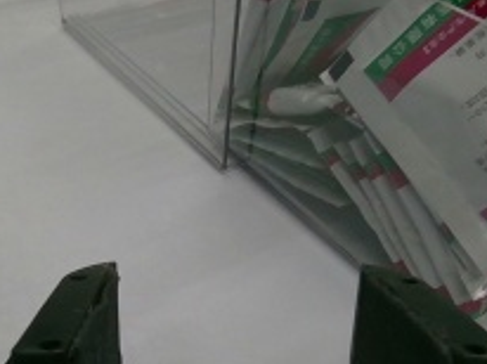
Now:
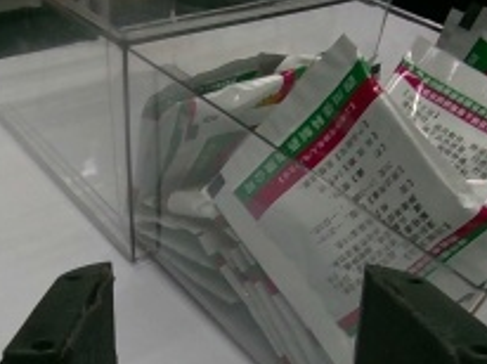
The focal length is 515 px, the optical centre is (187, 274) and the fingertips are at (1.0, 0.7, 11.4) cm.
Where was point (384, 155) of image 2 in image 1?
out of view
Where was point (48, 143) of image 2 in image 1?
[124, 54]
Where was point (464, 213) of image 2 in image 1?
out of view
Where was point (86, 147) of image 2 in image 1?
[166, 58]
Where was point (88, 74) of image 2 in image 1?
out of view
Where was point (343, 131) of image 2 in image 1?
out of view
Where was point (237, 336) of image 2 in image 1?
[342, 244]
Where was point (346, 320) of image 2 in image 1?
out of view
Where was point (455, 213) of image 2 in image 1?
out of view
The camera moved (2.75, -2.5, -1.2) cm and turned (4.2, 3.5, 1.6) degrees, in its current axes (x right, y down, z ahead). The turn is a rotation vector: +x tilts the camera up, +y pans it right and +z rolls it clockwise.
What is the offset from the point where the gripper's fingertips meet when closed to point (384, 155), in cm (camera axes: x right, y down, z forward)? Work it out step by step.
In image 1: out of view, so can't triangulate
Estimated depth ~ 14.4 cm
Right of the camera = (x - centre x) * depth / focal length = (384 - 187) * 14.4 / 515 = 5.5 cm
Down from the camera = (y - centre y) * depth / focal length = (155 - 274) * 14.4 / 515 = -3.3 cm
Offset = (right, down, depth) - fingertips = (5.5, -3.3, 14.4) - (1.0, 0.7, 11.4) = (4.5, -4.0, 3.0) cm
Between the fingers? no
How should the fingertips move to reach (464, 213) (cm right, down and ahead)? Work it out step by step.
In image 1: out of view, so can't triangulate
Estimated depth ~ 13.1 cm
Right of the camera = (x - centre x) * depth / focal length = (464 - 187) * 13.1 / 515 = 7.0 cm
Down from the camera = (y - centre y) * depth / focal length = (213 - 274) * 13.1 / 515 = -1.6 cm
Offset = (right, down, depth) - fingertips = (7.0, -1.6, 13.1) - (1.0, 0.7, 11.4) = (6.0, -2.3, 1.7) cm
Between the fingers? no
